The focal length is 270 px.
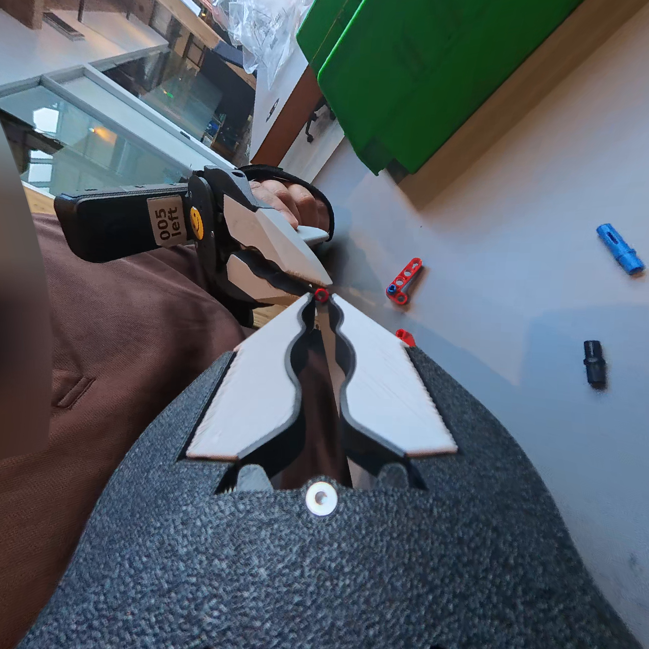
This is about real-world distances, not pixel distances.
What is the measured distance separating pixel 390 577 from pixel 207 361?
0.868ft

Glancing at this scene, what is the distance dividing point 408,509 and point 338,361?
0.06 m

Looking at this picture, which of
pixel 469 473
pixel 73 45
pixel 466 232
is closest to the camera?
pixel 469 473

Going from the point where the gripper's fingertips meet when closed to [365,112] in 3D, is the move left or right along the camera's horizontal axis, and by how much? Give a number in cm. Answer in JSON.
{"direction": "right", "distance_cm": 2.8}

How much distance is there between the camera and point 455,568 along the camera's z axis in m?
0.04

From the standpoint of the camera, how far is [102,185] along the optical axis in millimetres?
3273

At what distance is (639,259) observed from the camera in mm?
101

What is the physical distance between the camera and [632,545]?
8.4cm

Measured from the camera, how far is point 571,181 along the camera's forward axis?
132mm

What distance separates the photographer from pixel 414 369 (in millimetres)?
87

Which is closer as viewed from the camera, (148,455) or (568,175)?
(148,455)

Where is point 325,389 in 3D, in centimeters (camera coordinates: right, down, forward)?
(0.1, 6.9, 28.9)

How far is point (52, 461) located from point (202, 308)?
183mm

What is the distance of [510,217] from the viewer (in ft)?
0.49

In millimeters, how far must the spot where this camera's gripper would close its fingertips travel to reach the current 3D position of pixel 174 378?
179

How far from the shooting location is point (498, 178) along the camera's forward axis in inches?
6.42

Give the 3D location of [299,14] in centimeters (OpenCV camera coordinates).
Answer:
(-3.7, -45.1, 39.6)

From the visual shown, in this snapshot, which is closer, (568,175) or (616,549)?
(616,549)

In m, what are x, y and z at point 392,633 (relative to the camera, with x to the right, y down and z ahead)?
(0.009, 0.042, 0.037)

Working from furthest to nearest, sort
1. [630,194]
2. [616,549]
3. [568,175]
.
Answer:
[568,175], [630,194], [616,549]

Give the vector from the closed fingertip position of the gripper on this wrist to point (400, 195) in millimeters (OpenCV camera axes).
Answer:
(65, -95, 77)

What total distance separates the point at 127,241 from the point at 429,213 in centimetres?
21.9

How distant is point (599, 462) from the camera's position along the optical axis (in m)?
0.10

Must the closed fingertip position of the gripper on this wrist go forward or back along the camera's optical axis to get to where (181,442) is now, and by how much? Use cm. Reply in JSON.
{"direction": "back", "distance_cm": 8.7}

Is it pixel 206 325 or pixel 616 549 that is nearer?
pixel 616 549

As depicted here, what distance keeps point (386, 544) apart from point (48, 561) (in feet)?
0.75

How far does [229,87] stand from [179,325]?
5053 mm
